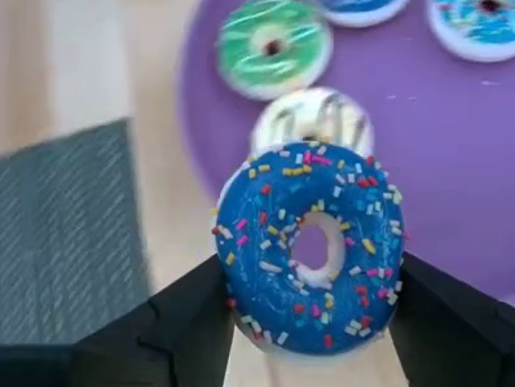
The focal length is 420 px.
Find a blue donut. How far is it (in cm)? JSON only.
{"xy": [311, 313], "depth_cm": 7.8}
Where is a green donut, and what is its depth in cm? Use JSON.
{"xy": [276, 20], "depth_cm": 18.0}
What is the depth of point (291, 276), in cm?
8.1
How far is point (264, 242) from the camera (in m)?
0.08
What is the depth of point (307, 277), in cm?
8.2
